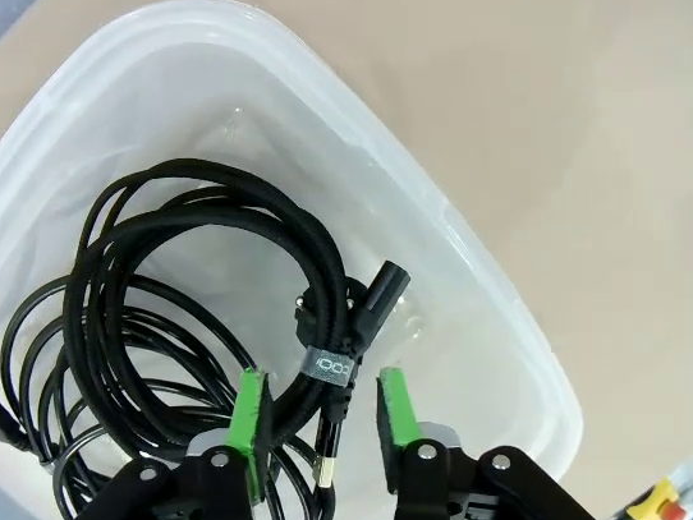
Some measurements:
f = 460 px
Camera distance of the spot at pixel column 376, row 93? 21 centimetres.
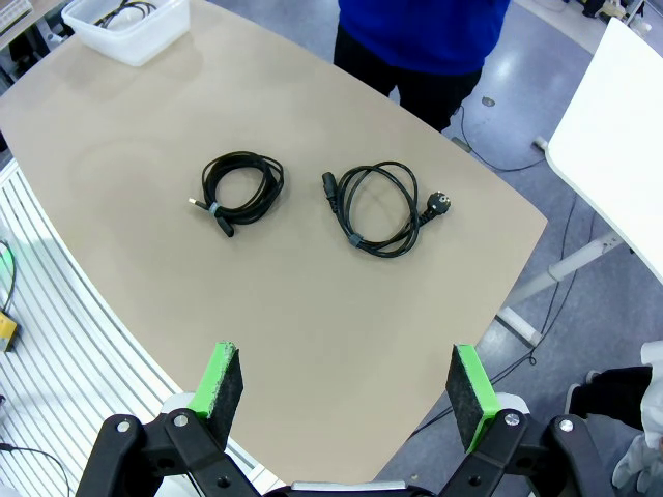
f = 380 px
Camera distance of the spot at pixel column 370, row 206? 58 centimetres.
